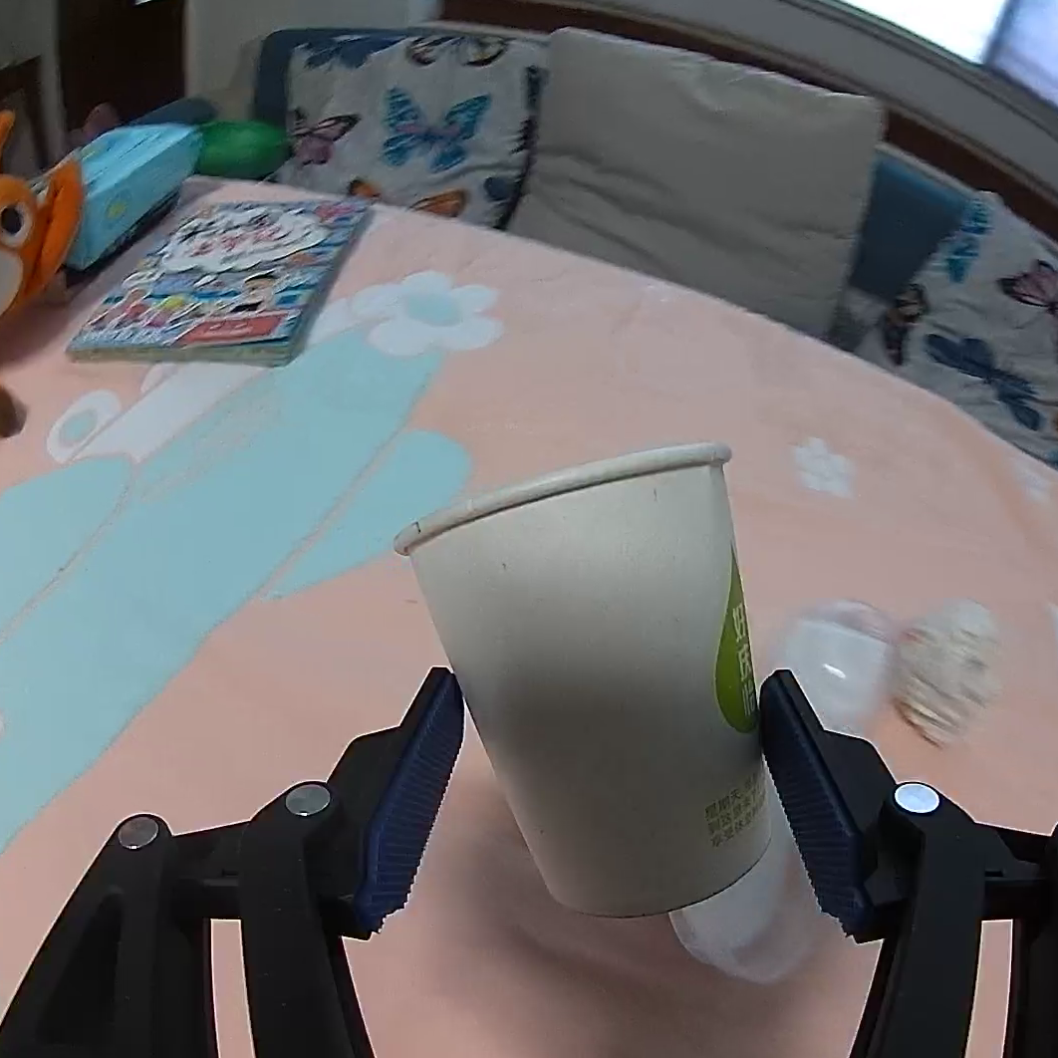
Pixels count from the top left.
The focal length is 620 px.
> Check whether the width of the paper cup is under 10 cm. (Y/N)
Y
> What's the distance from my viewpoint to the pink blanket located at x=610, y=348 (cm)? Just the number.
36.7
